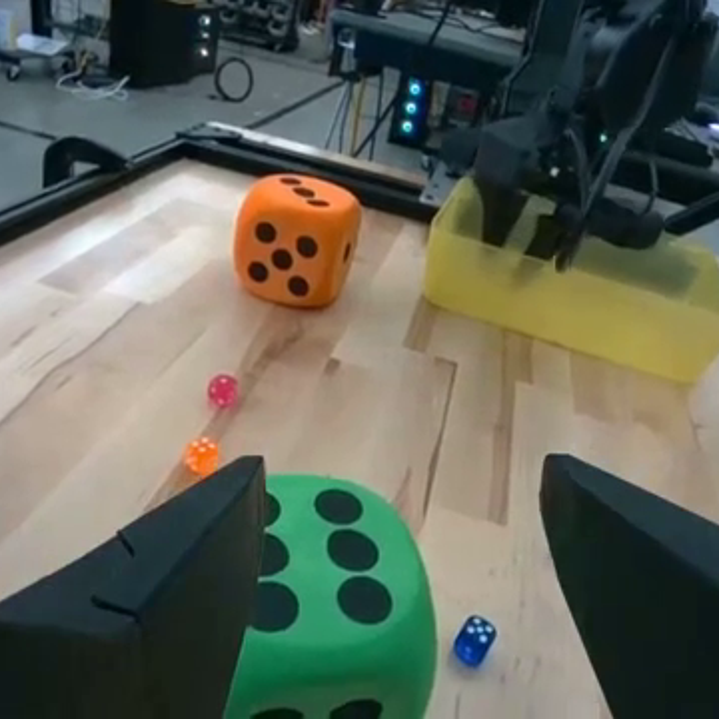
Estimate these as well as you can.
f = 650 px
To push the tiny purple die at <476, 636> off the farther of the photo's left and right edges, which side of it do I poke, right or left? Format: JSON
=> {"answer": "right"}
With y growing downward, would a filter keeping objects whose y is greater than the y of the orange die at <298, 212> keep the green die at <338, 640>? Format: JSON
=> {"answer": "yes"}
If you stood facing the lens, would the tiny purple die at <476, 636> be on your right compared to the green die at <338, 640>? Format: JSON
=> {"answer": "no"}
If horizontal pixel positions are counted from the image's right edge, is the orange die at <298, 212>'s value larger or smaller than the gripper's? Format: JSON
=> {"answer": "larger"}
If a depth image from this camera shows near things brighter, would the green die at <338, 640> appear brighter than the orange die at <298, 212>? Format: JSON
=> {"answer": "yes"}
